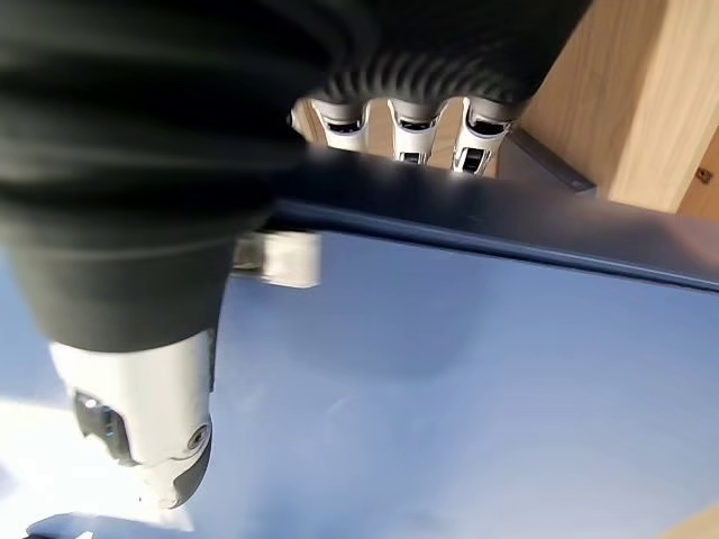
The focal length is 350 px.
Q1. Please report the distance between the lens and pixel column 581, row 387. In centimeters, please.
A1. Somewhere near 10.6 cm.

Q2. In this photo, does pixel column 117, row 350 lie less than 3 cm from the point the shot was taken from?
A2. no

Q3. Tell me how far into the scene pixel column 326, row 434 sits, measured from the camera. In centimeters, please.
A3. The camera is 13.2 cm from pixel column 326, row 434.

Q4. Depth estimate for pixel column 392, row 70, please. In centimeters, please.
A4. Around 6.4 cm.

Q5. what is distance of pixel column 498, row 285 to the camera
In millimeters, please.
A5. Roughly 87 mm.

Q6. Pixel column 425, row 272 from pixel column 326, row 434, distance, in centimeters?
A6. Around 7.8 cm, point to point.

